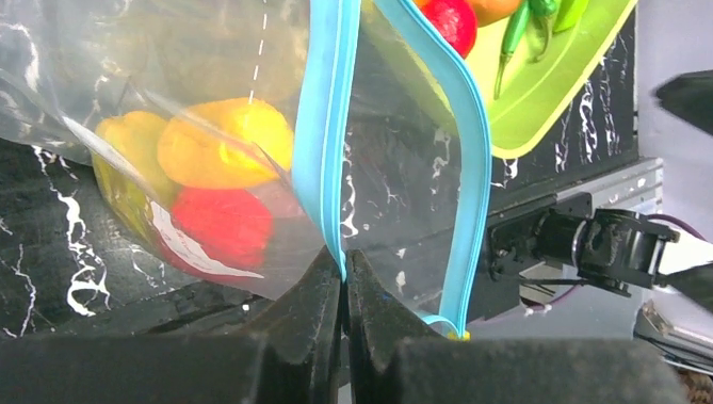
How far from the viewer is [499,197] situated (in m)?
0.551

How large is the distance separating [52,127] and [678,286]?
1.154ft

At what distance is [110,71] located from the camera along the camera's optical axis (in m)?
0.315

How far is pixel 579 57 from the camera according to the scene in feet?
1.617

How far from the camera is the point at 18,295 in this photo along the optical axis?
30.6cm

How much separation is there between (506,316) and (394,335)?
0.555 metres

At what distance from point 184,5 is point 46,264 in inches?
8.27

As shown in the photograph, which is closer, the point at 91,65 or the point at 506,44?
the point at 91,65

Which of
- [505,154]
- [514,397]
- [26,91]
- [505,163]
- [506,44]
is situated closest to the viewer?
[514,397]

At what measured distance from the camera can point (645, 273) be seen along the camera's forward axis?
46.1 centimetres

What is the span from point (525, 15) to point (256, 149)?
1.316 ft

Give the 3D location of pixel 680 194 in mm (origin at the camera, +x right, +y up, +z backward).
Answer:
(503, 12, -715)

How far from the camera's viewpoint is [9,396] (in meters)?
0.030

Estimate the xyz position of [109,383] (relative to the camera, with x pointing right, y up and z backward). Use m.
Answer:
(-0.017, -0.012, -0.031)

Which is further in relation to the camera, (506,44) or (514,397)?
(506,44)

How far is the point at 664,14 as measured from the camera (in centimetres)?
66.6

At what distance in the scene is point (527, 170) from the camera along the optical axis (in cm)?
57.1
